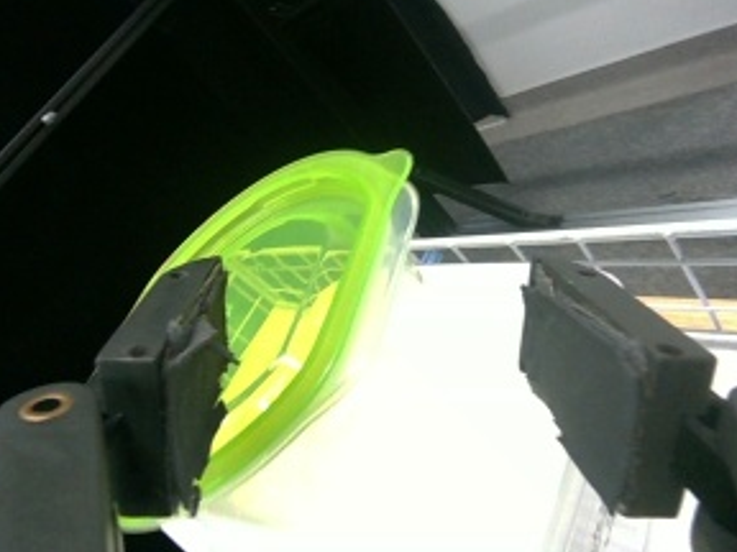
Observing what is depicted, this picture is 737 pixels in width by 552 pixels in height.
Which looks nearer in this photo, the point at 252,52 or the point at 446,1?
the point at 252,52

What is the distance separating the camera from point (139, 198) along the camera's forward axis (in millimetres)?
1128

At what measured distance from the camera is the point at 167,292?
88 millimetres

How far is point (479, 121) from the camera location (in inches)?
77.20

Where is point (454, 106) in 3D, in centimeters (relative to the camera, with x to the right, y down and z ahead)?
(18.2, -36.5, 120.0)

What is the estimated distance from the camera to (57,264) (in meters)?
1.023

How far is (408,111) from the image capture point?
1.267 metres

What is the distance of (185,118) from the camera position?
1189 millimetres

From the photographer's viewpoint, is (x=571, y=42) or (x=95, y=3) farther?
(x=571, y=42)

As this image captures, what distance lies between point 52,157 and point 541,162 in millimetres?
1308

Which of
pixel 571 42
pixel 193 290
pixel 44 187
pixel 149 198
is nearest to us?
pixel 193 290

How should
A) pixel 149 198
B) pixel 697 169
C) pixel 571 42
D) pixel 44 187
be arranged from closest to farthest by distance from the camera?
pixel 44 187, pixel 149 198, pixel 697 169, pixel 571 42

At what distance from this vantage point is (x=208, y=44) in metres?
1.192

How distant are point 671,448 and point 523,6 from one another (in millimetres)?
1797

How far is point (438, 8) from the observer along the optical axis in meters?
1.738

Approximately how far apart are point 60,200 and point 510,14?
4.456 feet

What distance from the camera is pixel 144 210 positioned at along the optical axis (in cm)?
113.8

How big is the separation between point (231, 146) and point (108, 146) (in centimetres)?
28.1

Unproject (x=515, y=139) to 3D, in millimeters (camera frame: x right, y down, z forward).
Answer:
(474, -446, 1833)

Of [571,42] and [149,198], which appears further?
[571,42]

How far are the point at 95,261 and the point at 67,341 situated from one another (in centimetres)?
16.3

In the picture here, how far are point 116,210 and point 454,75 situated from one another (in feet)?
4.023

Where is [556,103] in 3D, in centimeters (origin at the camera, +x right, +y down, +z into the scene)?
(60.0, -55.5, 181.5)
